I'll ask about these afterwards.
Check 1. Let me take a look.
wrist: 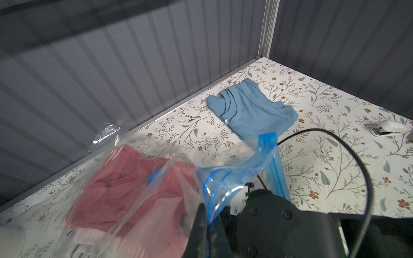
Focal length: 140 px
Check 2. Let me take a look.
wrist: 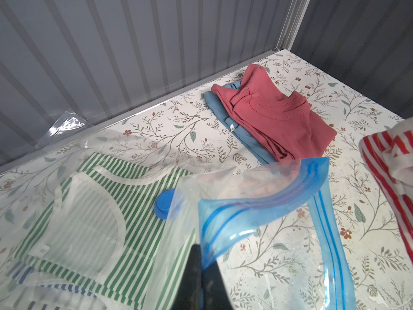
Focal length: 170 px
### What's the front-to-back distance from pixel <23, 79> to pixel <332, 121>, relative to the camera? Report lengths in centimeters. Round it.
About 15 cm.

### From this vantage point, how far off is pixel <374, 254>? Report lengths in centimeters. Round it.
About 29 cm.

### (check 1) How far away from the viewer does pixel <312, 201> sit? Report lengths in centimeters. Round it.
About 31 cm.

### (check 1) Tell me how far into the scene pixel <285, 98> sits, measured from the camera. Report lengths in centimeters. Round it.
About 50 cm.

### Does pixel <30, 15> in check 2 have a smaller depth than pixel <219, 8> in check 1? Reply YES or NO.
YES.

